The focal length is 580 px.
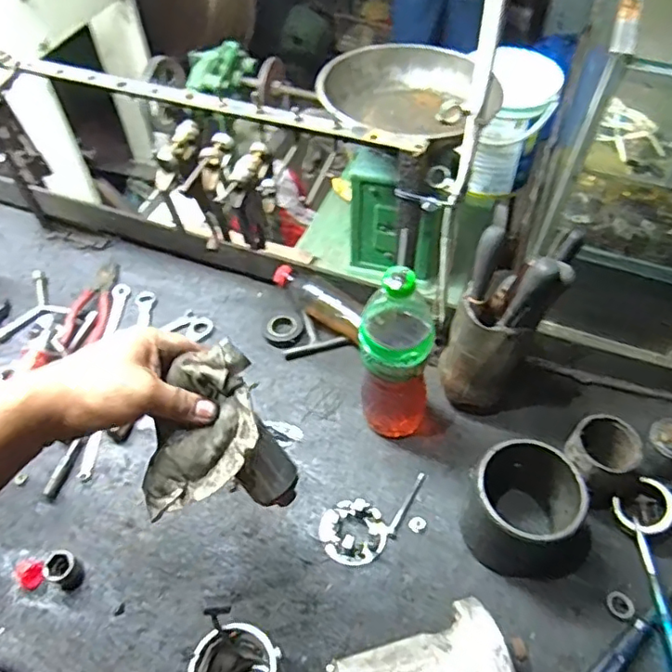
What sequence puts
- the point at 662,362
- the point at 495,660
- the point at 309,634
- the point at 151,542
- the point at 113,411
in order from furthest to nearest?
the point at 662,362
the point at 151,542
the point at 309,634
the point at 495,660
the point at 113,411

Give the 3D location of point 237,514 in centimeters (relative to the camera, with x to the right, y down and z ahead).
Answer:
(-11.8, 21.4, 69.1)

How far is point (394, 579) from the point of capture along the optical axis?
63.9 centimetres

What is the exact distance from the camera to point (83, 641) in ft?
2.041

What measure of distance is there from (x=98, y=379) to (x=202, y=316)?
17.24 inches

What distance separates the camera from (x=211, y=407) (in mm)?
479

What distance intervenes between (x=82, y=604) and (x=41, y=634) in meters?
0.046

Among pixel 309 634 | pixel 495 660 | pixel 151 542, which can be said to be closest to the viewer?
pixel 495 660

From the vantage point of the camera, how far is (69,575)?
2.161ft

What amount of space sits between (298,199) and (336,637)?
4.339 feet

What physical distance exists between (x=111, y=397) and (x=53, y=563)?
34.8 cm

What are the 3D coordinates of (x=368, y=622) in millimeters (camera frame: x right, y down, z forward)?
(34, 306, 617)

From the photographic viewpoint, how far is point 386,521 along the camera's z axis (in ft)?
2.219

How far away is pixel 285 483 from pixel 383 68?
25.52 inches

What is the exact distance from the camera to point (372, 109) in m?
0.830

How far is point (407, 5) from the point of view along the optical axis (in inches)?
79.50

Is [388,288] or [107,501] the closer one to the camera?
[388,288]

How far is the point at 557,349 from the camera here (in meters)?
0.794

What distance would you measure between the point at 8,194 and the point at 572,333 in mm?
994

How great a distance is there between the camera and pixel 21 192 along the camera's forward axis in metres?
1.001

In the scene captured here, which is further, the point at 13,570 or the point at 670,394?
the point at 670,394

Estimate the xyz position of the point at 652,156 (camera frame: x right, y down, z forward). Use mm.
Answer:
(345, -196, 629)

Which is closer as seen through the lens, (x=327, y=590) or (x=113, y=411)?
(x=113, y=411)
